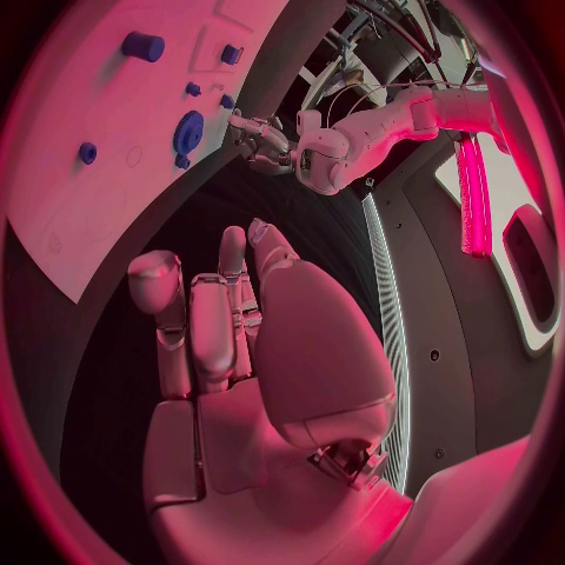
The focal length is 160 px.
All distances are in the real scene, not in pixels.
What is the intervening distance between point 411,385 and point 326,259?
1096mm

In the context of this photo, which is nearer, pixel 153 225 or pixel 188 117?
pixel 188 117

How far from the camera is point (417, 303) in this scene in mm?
1171

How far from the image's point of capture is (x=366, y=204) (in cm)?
250.9

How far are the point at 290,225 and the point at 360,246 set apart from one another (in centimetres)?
111.6

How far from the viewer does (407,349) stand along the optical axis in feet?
3.525

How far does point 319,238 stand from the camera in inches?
46.80

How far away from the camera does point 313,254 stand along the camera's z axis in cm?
106.4

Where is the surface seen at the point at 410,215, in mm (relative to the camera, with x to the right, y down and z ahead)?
(1745, -701, 1603)

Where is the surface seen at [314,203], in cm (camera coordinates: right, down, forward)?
(33.9, -58.4, 137.3)

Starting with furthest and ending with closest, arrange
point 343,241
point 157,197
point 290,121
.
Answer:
point 290,121
point 343,241
point 157,197

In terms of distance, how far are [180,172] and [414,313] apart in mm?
1766

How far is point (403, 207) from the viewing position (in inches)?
69.12

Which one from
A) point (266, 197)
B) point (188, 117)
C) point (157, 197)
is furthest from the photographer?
point (266, 197)

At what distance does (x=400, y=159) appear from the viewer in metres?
2.085

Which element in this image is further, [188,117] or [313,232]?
[313,232]

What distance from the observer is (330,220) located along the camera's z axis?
142.6 centimetres

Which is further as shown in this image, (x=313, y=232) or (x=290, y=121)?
(x=290, y=121)

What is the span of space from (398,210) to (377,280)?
3.300ft

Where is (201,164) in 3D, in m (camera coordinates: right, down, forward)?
(-0.186, -0.232, 0.323)

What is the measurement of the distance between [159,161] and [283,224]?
853 millimetres

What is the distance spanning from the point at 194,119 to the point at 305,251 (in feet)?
2.977

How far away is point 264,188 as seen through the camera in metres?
1.007
